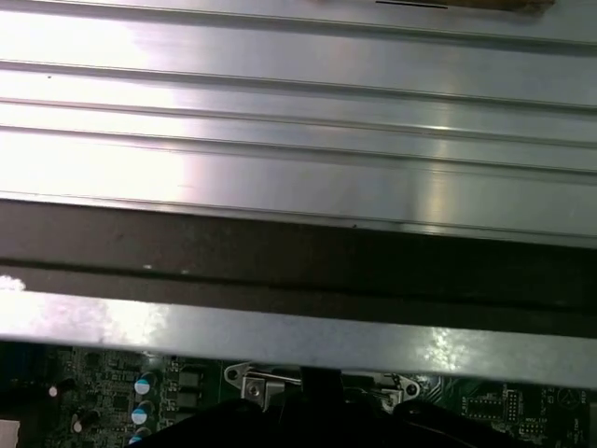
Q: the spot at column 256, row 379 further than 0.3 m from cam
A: No.
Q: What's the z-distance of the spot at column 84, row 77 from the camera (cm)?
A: 22.0 cm.
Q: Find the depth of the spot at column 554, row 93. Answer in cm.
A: 21.8 cm.
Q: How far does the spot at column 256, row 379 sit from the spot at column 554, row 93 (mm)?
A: 238 mm.
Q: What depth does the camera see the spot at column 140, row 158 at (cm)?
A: 22.0 cm.
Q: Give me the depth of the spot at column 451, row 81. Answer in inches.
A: 8.6 in.
